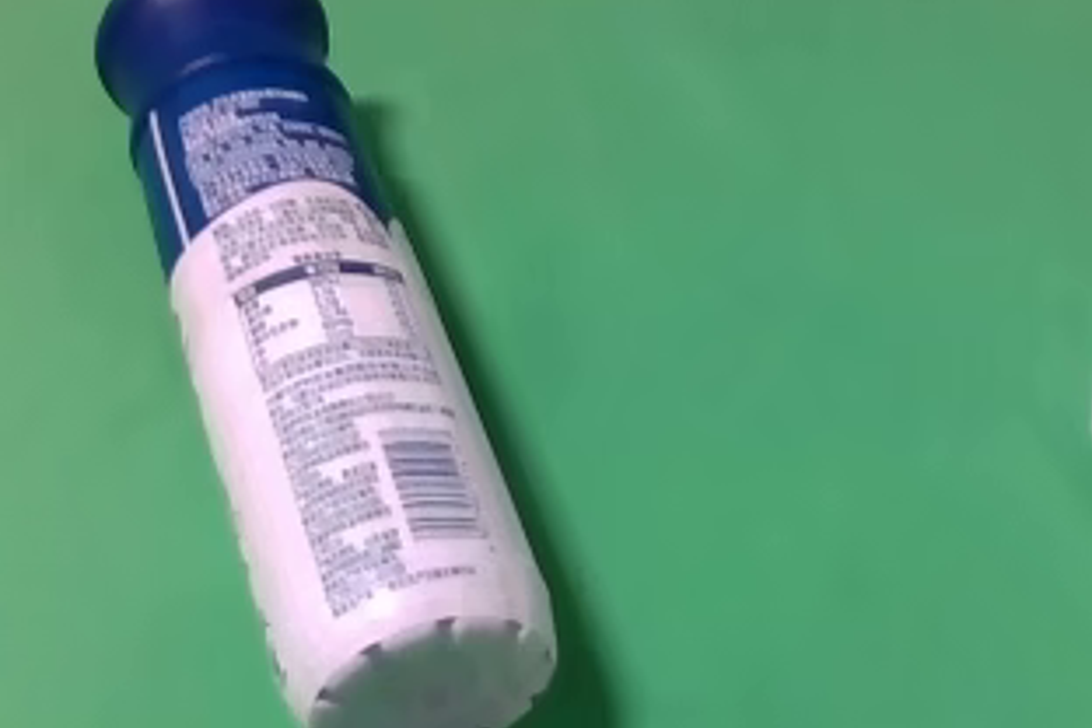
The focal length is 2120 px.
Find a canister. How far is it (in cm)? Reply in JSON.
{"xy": [327, 376], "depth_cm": 37.6}
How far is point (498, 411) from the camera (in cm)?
43.9
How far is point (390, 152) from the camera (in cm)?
47.6
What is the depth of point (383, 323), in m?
0.39
